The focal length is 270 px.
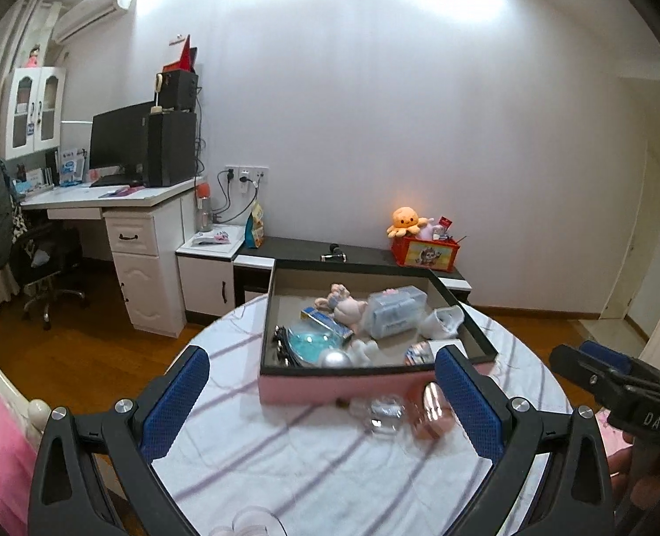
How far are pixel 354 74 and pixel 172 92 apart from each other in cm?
91.3

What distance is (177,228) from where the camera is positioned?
114.8 centimetres

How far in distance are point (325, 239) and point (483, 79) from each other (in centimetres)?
139.1

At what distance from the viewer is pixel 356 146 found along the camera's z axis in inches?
51.82

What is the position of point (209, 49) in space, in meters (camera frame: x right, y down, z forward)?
(-0.656, -1.224, 1.031)

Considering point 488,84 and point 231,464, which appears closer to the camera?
point 231,464

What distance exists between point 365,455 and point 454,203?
152.1 centimetres

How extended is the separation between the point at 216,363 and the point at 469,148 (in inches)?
62.79

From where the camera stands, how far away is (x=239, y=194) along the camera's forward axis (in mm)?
1404

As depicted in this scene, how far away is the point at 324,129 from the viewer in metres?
1.279

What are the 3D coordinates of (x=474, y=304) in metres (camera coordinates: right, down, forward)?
(1.040, 0.257, 1.741)

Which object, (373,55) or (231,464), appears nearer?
(231,464)

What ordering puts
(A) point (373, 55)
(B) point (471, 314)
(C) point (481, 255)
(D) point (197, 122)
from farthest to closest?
(C) point (481, 255)
(D) point (197, 122)
(A) point (373, 55)
(B) point (471, 314)

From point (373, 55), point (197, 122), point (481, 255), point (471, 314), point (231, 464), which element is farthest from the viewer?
point (481, 255)

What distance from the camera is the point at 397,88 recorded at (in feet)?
3.849

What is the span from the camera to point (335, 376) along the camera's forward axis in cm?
24.7

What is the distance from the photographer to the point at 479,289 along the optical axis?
169.3 cm

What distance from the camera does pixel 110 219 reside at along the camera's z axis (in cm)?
89.7

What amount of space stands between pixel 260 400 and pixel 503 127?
5.838ft

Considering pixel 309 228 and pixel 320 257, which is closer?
pixel 320 257

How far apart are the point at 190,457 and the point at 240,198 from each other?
1.408 meters

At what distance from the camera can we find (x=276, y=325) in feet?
1.169

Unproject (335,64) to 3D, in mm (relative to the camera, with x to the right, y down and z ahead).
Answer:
(39, -1057, 1118)
